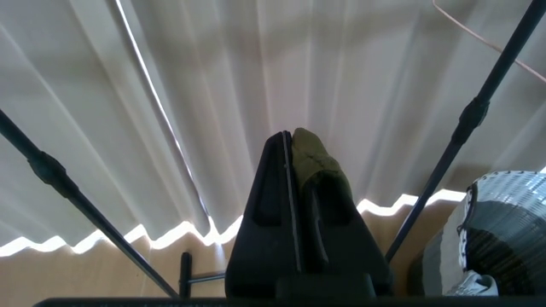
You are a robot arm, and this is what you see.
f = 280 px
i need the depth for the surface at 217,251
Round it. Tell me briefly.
114 cm from the camera.
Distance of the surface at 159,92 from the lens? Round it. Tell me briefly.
The surface at 159,92 sits about 65 cm away.
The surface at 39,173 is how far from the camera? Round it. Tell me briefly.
Around 40 cm.
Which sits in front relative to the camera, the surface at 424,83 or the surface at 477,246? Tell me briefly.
The surface at 424,83, by the look of it.
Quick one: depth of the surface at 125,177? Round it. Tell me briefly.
It's about 87 cm away.
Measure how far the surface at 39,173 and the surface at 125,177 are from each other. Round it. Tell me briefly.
I get 48 cm.
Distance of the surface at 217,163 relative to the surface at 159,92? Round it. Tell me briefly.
They're about 32 cm apart.
